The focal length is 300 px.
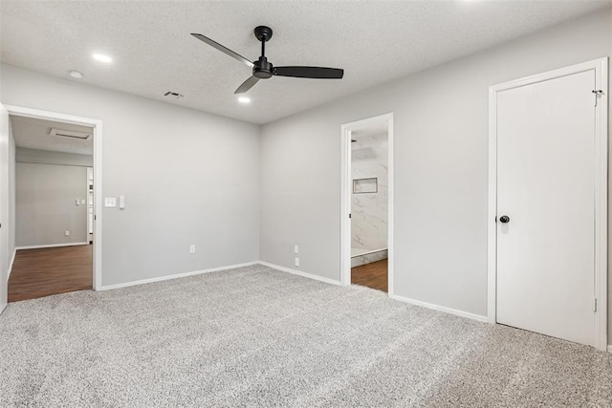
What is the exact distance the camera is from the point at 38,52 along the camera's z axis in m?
2.79

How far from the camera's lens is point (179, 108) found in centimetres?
433

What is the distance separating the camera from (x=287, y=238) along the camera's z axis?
4.76 m

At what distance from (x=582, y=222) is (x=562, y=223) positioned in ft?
0.38

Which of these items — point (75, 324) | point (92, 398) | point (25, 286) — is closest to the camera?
point (92, 398)

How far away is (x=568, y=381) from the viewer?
1797 mm

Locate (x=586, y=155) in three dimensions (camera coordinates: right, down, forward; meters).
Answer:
(2.05, -0.36, 2.21)

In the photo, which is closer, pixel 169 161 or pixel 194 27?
pixel 194 27

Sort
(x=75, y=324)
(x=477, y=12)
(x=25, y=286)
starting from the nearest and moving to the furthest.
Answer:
(x=477, y=12), (x=75, y=324), (x=25, y=286)

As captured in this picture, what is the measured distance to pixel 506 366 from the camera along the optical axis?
6.44 feet

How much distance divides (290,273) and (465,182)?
276cm

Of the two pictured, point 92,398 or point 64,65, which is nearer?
point 92,398

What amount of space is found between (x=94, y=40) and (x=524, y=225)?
396cm

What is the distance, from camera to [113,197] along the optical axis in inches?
148

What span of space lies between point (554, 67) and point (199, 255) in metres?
4.56

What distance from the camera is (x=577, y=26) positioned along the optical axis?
7.46 ft

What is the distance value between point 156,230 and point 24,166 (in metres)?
5.53

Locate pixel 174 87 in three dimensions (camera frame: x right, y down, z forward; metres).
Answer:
(-1.58, -1.40, 3.63)

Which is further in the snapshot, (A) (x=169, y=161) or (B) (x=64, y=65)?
(A) (x=169, y=161)

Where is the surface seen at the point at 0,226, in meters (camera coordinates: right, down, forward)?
(-2.92, 0.22, 2.88)

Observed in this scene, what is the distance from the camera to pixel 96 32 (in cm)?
246

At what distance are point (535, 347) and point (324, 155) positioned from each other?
3017mm

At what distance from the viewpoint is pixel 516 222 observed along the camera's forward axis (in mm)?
2543
